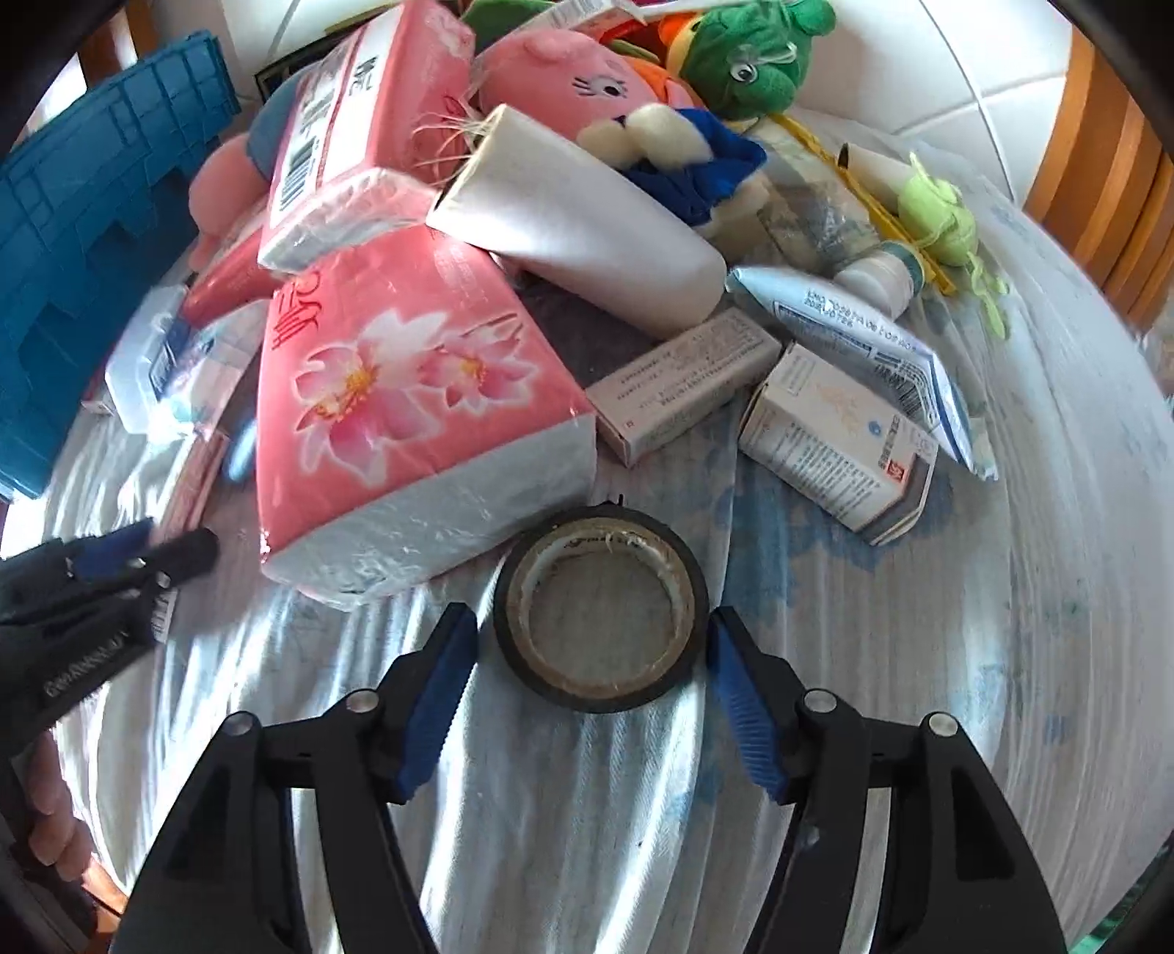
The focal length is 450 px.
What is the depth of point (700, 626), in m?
0.11
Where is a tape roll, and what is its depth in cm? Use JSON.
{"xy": [601, 597], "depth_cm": 12.0}
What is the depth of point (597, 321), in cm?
16.4
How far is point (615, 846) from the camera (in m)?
0.10
